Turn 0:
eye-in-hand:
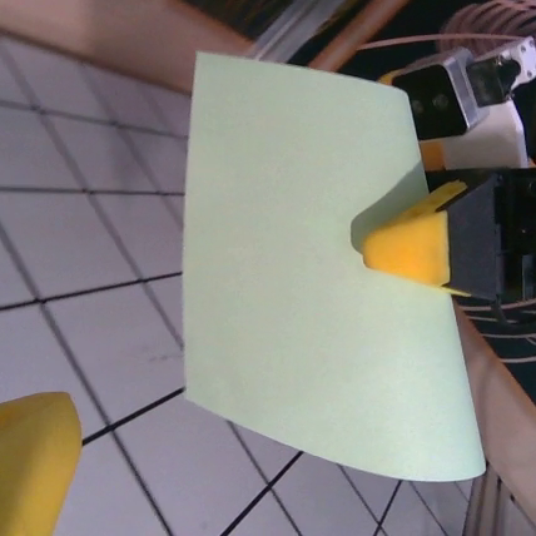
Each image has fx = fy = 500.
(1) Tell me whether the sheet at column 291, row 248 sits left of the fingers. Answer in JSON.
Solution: {"result": true}
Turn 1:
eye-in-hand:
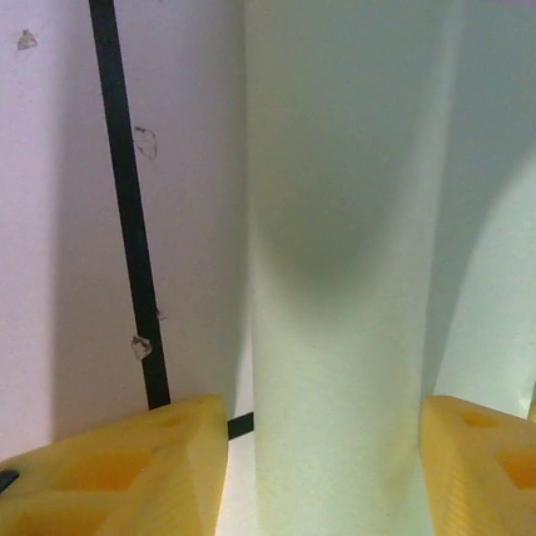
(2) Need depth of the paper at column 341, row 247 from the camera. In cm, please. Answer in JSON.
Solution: {"result_cm": 9.0}
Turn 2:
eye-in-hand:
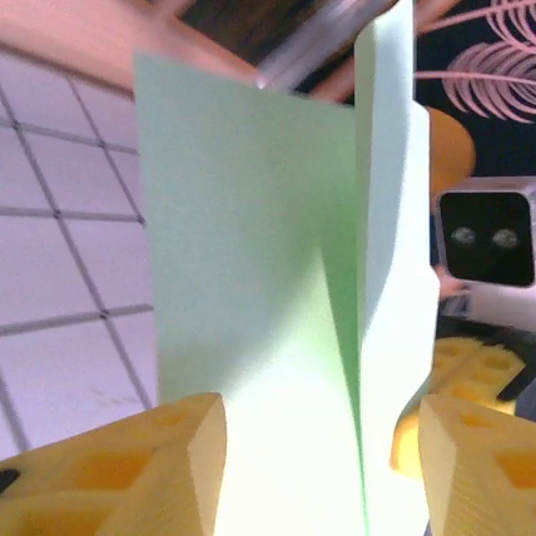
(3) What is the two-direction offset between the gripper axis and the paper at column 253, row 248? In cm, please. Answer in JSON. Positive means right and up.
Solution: {"right_cm": -1.6, "up_cm": 1.7}
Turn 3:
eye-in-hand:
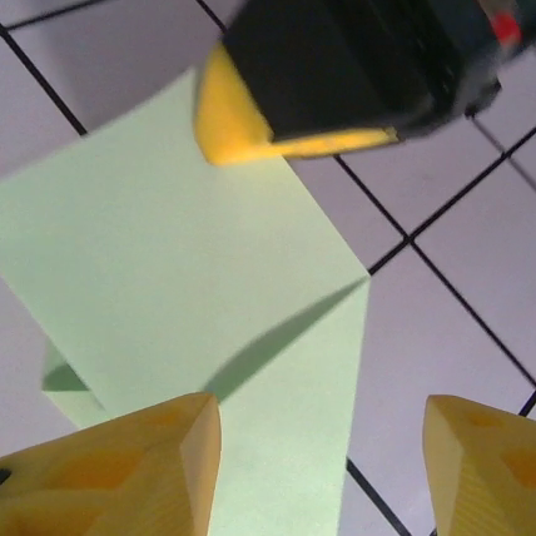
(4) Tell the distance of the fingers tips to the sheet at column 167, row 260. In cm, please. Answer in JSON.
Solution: {"result_cm": 9.2}
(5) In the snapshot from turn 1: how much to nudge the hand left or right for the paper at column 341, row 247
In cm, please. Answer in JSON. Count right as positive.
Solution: {"right_cm": 0.4}
